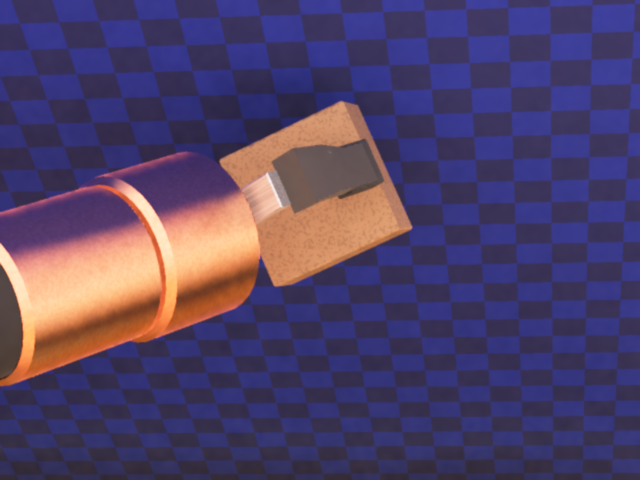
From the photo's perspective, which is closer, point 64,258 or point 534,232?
point 64,258

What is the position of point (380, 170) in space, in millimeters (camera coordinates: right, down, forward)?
(27, -31, 837)

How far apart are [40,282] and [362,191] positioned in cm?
16.9

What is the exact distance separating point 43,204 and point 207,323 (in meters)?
0.313

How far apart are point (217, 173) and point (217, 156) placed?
136mm

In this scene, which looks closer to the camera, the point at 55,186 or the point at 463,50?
the point at 463,50

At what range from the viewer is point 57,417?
1.137m

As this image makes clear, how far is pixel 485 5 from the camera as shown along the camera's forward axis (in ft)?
2.651

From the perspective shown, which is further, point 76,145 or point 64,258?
point 76,145

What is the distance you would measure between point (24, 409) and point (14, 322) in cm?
44.4

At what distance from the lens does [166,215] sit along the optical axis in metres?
0.745

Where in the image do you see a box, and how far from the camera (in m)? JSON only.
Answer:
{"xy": [327, 220], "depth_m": 0.828}

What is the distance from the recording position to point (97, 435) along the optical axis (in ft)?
3.784

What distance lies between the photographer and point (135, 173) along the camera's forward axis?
0.761m

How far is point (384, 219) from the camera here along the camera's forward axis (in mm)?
822

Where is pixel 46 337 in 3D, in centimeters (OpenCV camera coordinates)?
(-10.4, 3.7, 70.6)

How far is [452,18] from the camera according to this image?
2.677ft

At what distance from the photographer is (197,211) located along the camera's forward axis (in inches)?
29.72
